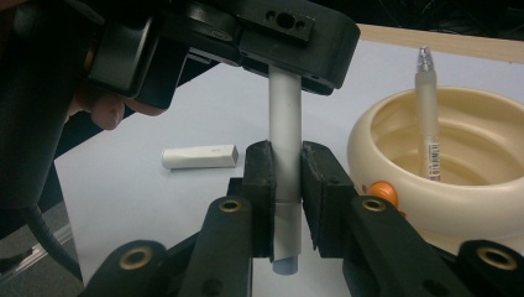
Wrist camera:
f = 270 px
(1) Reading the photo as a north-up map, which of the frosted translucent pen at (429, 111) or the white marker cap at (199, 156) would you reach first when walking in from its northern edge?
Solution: The frosted translucent pen
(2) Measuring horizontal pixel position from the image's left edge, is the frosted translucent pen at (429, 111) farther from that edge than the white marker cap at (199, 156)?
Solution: Yes
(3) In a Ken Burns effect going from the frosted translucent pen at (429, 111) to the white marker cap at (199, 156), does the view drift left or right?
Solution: Left
